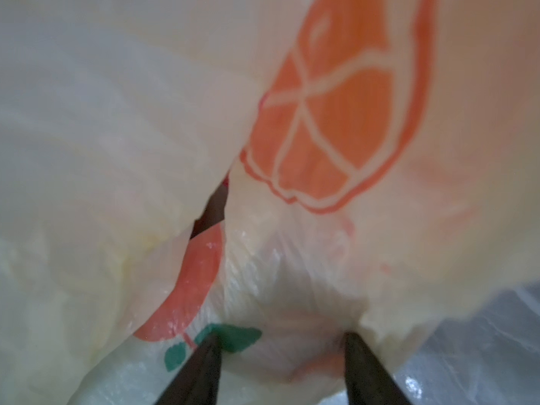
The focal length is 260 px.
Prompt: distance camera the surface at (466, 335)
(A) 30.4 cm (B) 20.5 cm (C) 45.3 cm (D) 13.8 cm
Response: (D) 13.8 cm

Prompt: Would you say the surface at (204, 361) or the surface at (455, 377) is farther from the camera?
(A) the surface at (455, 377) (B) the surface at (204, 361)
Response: (A) the surface at (455, 377)

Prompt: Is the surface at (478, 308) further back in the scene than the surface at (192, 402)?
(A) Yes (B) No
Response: (A) Yes

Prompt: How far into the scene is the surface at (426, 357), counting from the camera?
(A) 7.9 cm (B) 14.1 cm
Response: (B) 14.1 cm

